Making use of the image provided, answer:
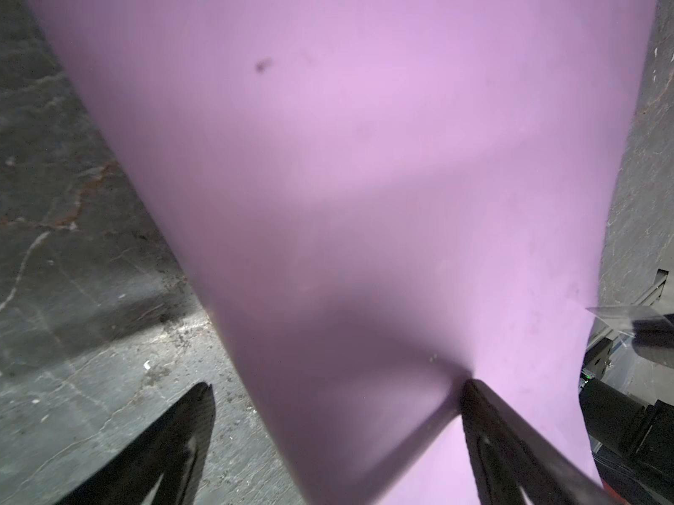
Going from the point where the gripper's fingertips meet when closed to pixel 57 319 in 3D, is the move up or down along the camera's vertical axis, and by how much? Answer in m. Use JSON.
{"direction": "up", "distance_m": 0.025}

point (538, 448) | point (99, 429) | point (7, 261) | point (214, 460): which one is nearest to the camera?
point (538, 448)

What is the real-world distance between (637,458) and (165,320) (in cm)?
47.6

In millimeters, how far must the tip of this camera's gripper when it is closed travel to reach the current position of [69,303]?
96

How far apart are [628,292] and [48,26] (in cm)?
63.1

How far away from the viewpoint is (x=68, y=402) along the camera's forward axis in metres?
0.107

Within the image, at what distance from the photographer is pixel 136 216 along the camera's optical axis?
0.324ft

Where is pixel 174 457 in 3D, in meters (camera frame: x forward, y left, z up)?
(0.079, 0.044, -0.052)

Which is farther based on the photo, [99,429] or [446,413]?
[99,429]

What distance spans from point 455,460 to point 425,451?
0.021 m

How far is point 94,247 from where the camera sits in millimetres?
96

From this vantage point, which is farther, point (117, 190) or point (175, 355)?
point (175, 355)

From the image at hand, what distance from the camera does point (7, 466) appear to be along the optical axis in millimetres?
104

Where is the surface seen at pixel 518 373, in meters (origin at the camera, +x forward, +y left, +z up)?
(0.105, -0.066, -0.041)

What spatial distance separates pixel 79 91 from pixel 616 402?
1.727 ft

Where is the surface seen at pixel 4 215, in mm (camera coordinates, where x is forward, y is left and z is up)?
(83, 98, 10)

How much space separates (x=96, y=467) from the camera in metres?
0.119

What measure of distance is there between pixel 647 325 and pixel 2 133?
21.3cm

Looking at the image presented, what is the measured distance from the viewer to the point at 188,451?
85 millimetres

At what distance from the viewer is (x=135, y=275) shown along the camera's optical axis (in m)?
0.104

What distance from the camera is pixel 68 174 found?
8.7cm

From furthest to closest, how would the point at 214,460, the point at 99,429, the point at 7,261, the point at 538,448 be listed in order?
the point at 214,460
the point at 99,429
the point at 7,261
the point at 538,448

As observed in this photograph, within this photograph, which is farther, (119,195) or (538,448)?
(119,195)

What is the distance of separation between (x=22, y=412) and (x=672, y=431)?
0.518 meters

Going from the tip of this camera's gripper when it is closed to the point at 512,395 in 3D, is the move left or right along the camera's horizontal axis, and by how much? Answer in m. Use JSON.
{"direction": "right", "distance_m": 0.065}

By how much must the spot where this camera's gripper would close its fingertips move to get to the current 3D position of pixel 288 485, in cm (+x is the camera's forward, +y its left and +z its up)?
(8.2, 2.9, -8.6)

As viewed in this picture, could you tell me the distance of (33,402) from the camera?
0.102 m
